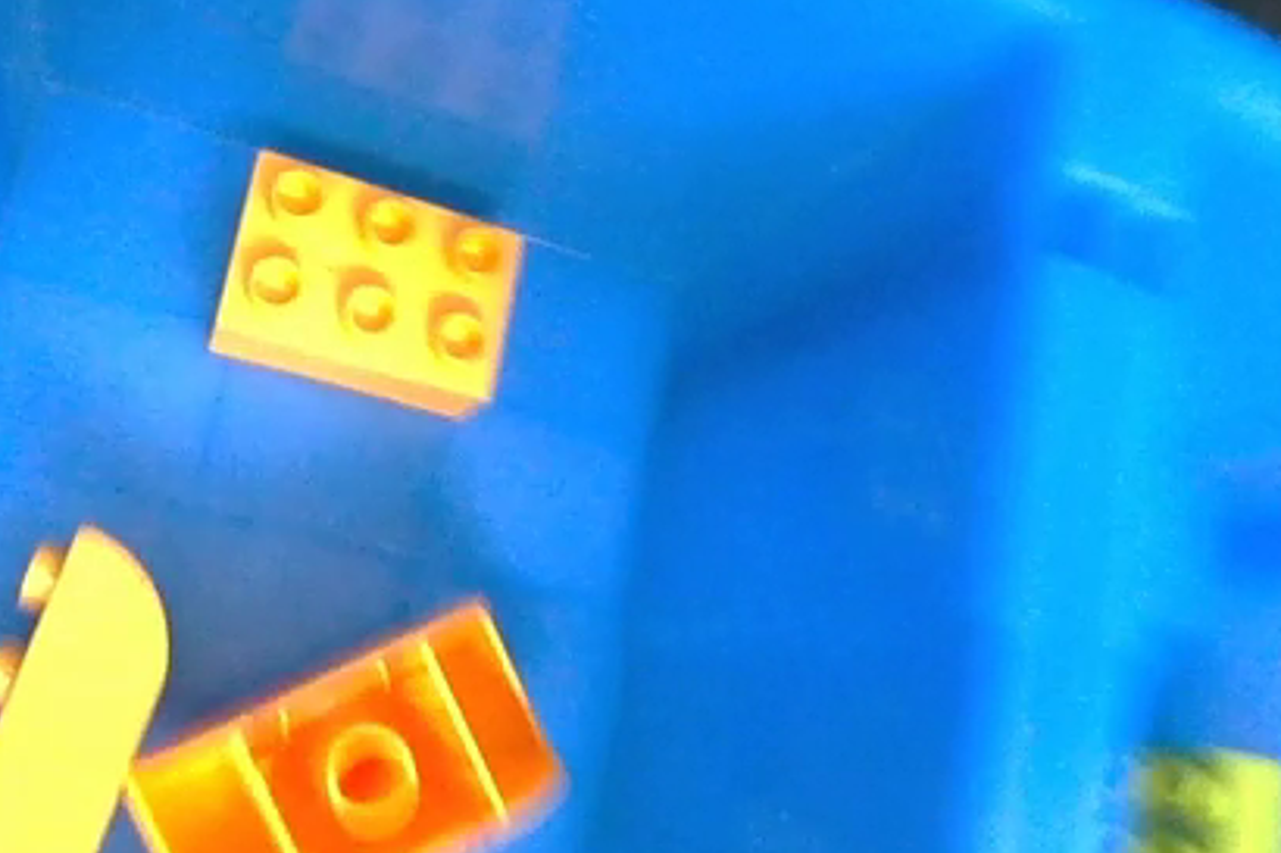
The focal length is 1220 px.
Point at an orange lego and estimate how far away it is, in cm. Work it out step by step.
Pixel: (367, 289)
Opposite edges: (235, 249), (504, 323)
Apparent size = √((504 − 235)² + (323 − 249)²) = 279 px
Actual size ≈ 4.7 cm
Depth = focal length × actual size / apparent size = 1220 × 4.7 / 279 = 20.6 cm
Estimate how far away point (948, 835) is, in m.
0.147
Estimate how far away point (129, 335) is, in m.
0.210
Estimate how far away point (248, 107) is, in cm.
20.1
